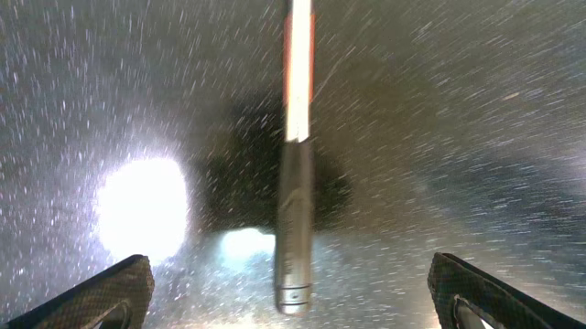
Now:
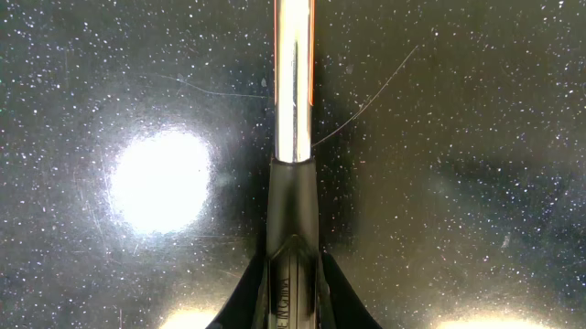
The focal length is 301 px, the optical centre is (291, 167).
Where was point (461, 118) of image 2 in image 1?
[375, 106]
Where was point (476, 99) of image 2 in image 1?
[383, 93]
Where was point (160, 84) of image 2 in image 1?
[176, 100]
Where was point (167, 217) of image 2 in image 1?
[185, 191]
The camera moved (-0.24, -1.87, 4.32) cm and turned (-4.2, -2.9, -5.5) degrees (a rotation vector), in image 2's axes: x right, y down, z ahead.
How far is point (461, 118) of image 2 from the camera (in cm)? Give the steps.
Match in image 1: (375, 106)
Lens distortion: small
Corrected for the turn = (375, 106) rotated by (4.2, 2.9, 5.5) degrees = (400, 91)
Shift in x = 400 - 461 = -61 px
Pixels from centre = 400 - 291 = 109 px
Depth = (focal length × move right - pixels from centre × move ahead) / shift = (301 × (-0.24) - 109 × 4.32) / (-61) = (-72.24 - 470.88) / (-61) = -543.12 / (-61) = 8.9 cm
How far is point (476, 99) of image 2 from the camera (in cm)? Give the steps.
Match in image 1: (383, 93)
Lens distortion: small
Corrected for the turn = (383, 93) rotated by (4.2, 2.9, 5.5) degrees = (410, 78)
Shift in x = 410 - 476 = -66 px
Pixels from centre = 410 - 291 = 119 px
Depth = (focal length × move right - pixels from centre × move ahead) / shift = (301 × (-0.24) - 119 × 4.32) / (-66) = (-72.24 - 514.08) / (-66) = -586.32 / (-66) = 8.9 cm
